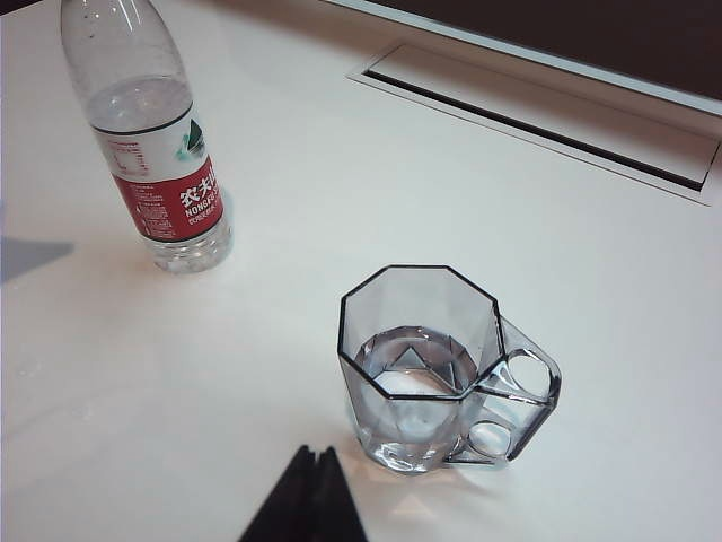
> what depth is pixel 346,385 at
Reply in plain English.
The picture puts pixel 346,385 at a depth of 249 mm.
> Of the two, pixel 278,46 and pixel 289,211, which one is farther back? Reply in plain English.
Of pixel 278,46 and pixel 289,211, the one with the larger depth is pixel 278,46.
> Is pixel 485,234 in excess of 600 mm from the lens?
Nope
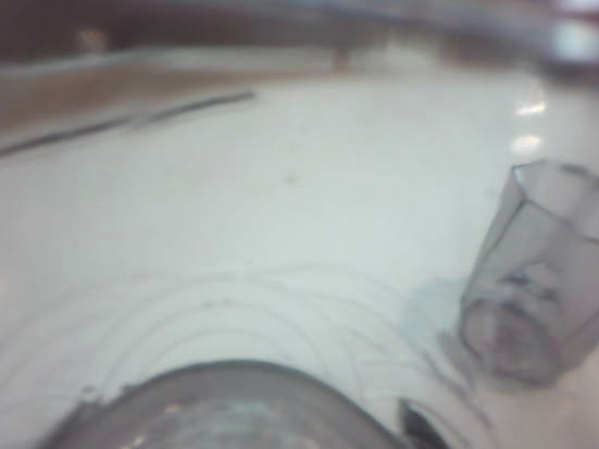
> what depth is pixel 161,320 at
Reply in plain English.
The picture puts pixel 161,320 at a depth of 257 mm.
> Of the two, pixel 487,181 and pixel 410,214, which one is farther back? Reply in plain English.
Of pixel 487,181 and pixel 410,214, the one with the larger depth is pixel 487,181.
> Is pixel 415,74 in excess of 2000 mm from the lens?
Nope
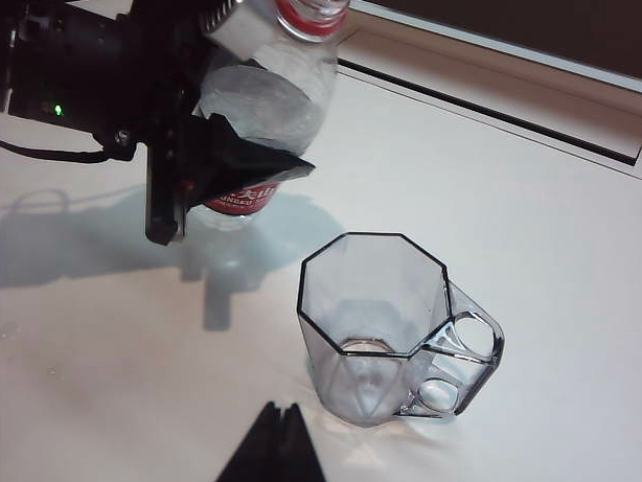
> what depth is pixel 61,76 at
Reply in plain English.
The picture puts pixel 61,76 at a depth of 216 mm.
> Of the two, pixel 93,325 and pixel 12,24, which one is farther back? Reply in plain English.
Of pixel 93,325 and pixel 12,24, the one with the larger depth is pixel 93,325.
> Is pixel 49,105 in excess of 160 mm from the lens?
Yep
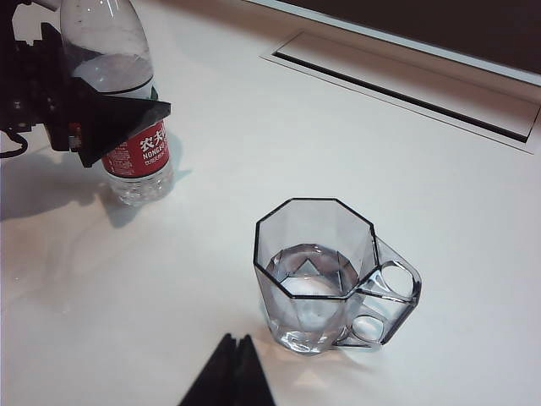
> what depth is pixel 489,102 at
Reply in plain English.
The picture puts pixel 489,102 at a depth of 507 mm.
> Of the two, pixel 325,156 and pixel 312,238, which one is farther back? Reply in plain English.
Of pixel 325,156 and pixel 312,238, the one with the larger depth is pixel 325,156.
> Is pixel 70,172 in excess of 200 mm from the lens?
Yep
